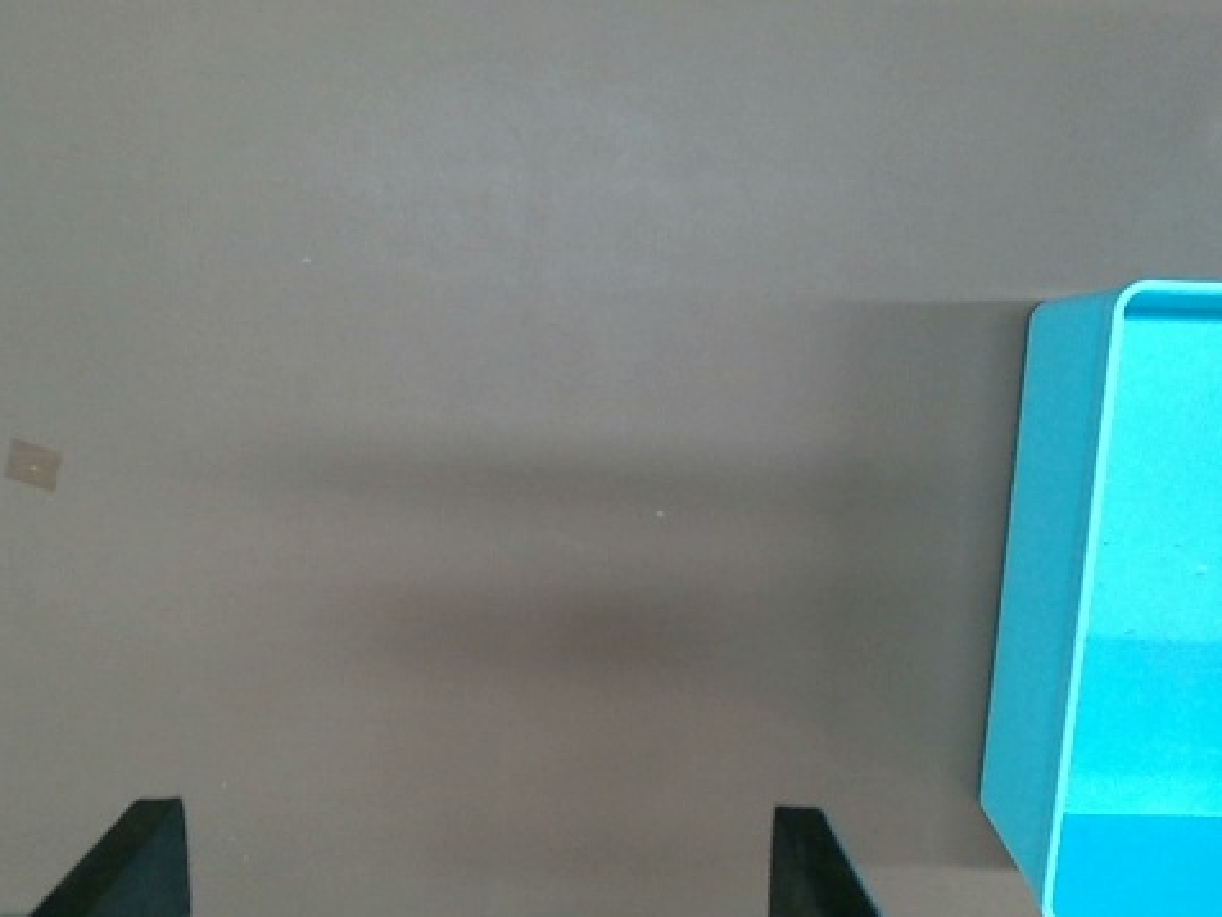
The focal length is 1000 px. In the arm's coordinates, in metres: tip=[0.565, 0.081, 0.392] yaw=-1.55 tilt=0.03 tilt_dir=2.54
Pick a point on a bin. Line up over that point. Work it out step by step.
Bin: at (1038, 620)
Where the gripper would land: (540, 478)
Offset right in the image ≈ 0.258 m
Offset up in the image ≈ -0.071 m
Image right, in the arm's axes = (cos(yaw), sin(yaw)) = (cos(-1.55), sin(-1.55)) = (0.021, -1.000)
Image up, in the arm's axes = (-sin(yaw), cos(yaw)) = (1.000, 0.021)
Move = offset right × image right + offset up × image up = 0.258 × (0.021, -1.000) + (-0.071) × (1.000, 0.021) = (-0.066, -0.259) m
New position = tip + move = (0.565, 0.081) + (-0.066, -0.259) = (0.499, -0.178) m
Distance to move = √((-0.066)² + (-0.259)²) = 0.267 m
Lined up to begin with (within 0.02 m)? 0.267 ≥ 0.02, so no
